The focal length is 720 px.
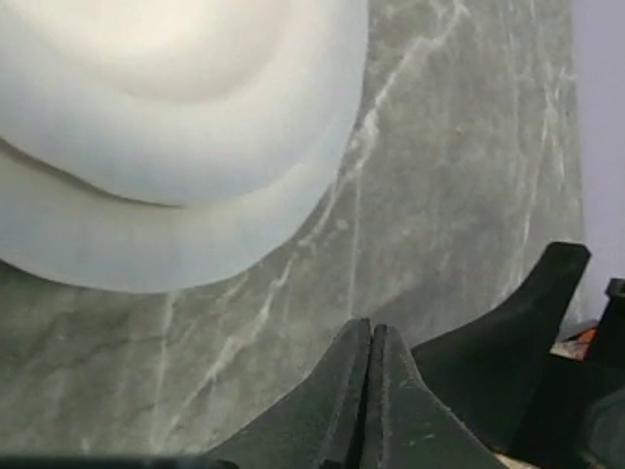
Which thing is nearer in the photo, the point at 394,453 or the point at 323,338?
the point at 394,453

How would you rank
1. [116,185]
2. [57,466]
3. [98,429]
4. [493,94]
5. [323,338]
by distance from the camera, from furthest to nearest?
[493,94] → [323,338] → [98,429] → [116,185] → [57,466]

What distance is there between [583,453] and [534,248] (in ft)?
1.219

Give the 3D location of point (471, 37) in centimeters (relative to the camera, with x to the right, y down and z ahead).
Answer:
(10.3, -12.7, 45.8)

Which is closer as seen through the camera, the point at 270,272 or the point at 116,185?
the point at 116,185

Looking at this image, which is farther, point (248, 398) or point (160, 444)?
point (248, 398)

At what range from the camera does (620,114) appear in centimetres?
66.5

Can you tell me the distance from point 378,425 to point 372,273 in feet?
0.876

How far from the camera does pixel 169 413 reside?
250 millimetres

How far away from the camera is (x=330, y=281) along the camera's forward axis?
32.6cm

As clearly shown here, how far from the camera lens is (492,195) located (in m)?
0.479

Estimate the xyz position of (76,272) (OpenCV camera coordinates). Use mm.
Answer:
(-60, 10, 194)

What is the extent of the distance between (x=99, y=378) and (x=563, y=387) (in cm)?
17.9

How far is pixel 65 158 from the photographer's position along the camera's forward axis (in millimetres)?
173

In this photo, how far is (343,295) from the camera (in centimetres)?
33.4

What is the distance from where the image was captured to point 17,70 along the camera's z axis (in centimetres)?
16.0

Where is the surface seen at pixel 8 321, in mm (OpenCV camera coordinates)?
(-82, 24, 206)

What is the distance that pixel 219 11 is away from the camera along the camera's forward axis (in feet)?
0.748

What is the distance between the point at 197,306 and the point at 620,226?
1.776ft

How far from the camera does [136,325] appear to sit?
0.240 metres

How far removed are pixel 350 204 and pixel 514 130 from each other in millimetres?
225

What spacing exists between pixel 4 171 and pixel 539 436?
21.8cm

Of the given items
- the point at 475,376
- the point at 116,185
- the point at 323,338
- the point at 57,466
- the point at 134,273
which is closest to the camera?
the point at 57,466
